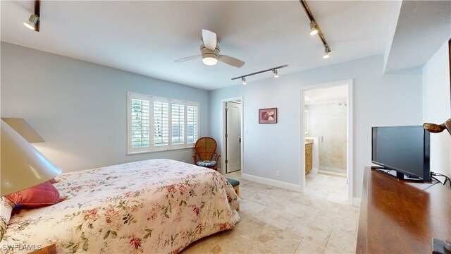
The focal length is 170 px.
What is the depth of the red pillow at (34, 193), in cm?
125.8
